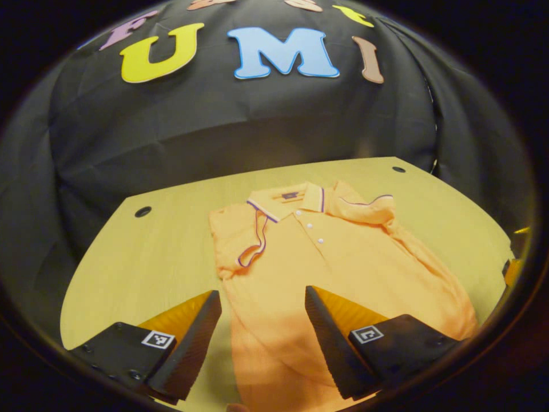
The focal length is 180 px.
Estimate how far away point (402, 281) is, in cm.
17.8
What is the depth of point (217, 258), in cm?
25.8
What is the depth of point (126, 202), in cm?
54.5
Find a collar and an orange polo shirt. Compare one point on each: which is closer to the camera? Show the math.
Collar: pixel (278, 201), depth ≈ 38.5 cm
Orange polo shirt: pixel (306, 236), depth ≈ 29.1 cm
Comparison: 29.1 < 38.5
Closer to the camera: orange polo shirt
